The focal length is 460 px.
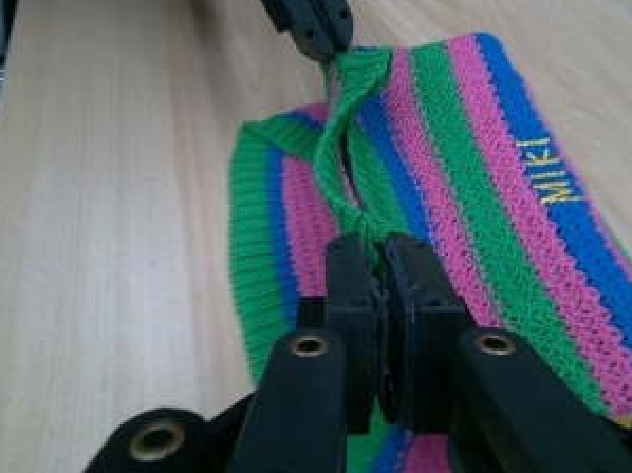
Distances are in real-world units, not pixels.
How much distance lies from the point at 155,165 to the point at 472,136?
0.142 metres

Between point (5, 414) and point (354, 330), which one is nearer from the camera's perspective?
point (354, 330)

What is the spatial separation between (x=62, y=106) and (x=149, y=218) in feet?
0.298

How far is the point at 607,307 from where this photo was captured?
15.2cm

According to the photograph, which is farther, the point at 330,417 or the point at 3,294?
the point at 3,294

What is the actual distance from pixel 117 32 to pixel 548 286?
263mm

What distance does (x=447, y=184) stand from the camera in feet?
0.606

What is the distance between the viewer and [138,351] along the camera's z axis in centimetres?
16.5

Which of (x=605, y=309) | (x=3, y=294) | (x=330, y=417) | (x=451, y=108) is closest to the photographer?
(x=330, y=417)

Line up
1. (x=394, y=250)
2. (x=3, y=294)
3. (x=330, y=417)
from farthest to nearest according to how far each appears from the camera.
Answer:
1. (x=3, y=294)
2. (x=394, y=250)
3. (x=330, y=417)

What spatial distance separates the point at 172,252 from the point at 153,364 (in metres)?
0.045

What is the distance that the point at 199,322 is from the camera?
17.0 centimetres

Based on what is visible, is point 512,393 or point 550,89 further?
point 550,89

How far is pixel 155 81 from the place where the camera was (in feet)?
0.803

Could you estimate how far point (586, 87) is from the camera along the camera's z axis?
236 mm

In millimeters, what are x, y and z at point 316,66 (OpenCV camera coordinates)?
(0, -91, 247)

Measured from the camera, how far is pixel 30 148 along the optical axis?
0.222 metres

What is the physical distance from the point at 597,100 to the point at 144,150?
228mm

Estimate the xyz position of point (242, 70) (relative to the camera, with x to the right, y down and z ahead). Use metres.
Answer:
(-0.039, -0.088, 0.247)

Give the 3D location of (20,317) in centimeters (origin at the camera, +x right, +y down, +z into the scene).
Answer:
(-11.0, 3.0, 17.5)

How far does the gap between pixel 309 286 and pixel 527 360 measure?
0.365 feet

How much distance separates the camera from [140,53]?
0.846ft

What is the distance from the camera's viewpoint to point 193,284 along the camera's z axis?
0.179 meters
